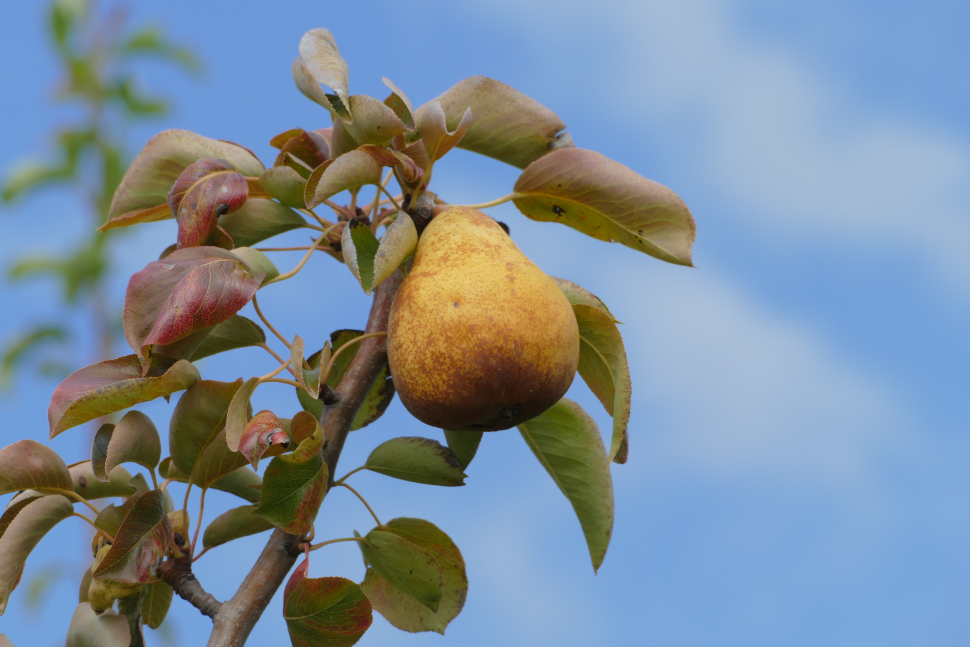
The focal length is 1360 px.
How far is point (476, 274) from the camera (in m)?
0.502
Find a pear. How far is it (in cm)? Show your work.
Pixel: (478, 330)
Edge pixels: (451, 208), (500, 429)
Apparent size = √((500 − 451)² + (429 − 208)²) = 226 px
Physical size ≈ 8.4 cm
Depth = focal length × physical size ÷ apparent size = 1360 × 8.4 ÷ 226 = 50.5 cm
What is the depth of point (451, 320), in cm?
49.2
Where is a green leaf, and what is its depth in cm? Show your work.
Pixel: (606, 203)
Edge pixels: (523, 172), (694, 236)
Apparent size = √((694 − 523)² + (236 − 172)²) = 183 px
Physical size ≈ 7.4 cm
Depth = focal length × physical size ÷ apparent size = 1360 × 7.4 ÷ 183 = 55.0 cm
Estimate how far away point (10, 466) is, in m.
0.547
